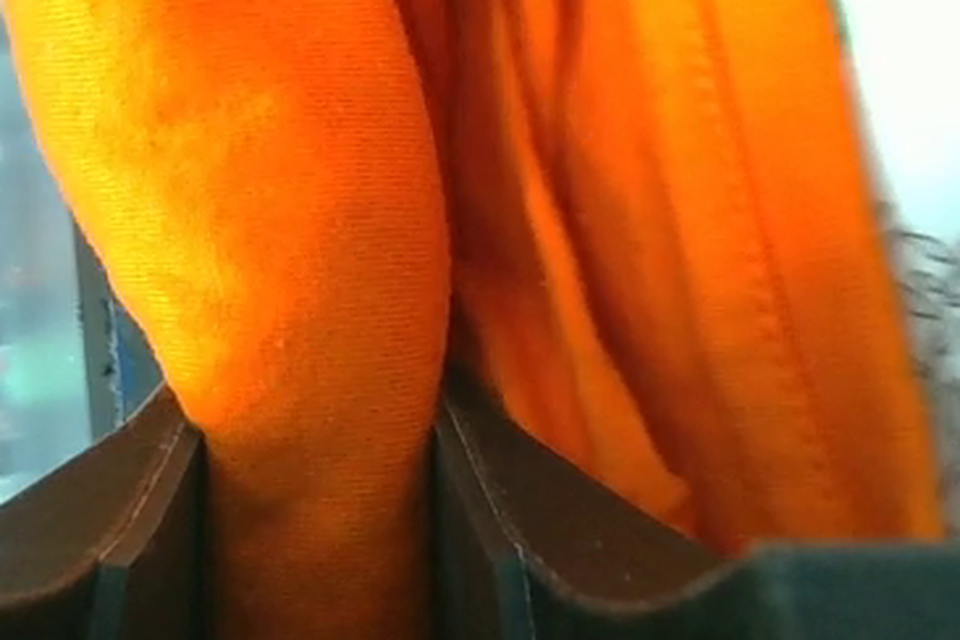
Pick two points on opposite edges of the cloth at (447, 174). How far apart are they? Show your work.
Actual size ≈ 7.7 cm
Opposite edges: (90, 236), (853, 105)
Size in the image = √((853 − 90)² + (236 − 105)²) = 774 px
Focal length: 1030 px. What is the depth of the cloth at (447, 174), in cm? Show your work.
Distance = focal length × actual size ÷ size in the image = 1030 × 7.7 ÷ 774 = 10.2 cm
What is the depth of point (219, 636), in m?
0.11
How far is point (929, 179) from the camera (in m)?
0.09
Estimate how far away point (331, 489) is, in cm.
10.7
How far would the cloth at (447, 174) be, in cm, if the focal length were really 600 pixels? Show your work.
Distance = focal length × actual size ÷ size in the image = 600 × 7.7 ÷ 774 = 6.0 cm
